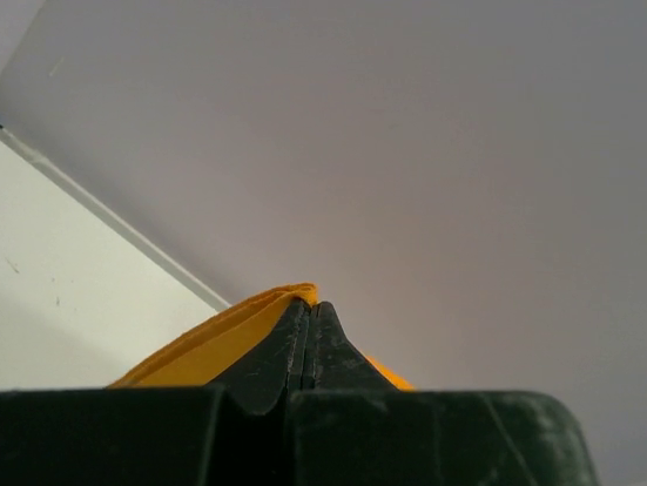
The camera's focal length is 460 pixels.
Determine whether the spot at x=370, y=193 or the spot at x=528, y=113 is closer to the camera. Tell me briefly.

The spot at x=528, y=113 is in front.

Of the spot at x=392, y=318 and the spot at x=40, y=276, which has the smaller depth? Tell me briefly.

I'd say the spot at x=40, y=276.

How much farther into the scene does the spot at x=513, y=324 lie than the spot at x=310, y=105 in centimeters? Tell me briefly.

Just about 14.4 centimeters.

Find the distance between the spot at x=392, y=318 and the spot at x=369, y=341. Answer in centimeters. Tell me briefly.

The distance is about 6.1 centimeters.

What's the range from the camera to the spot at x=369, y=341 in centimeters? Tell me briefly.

Somewhere near 71.4 centimeters.

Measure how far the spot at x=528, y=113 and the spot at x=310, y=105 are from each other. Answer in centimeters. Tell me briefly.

23.4 centimeters

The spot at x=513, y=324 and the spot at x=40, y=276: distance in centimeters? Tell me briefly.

Around 60.9 centimeters, point to point.

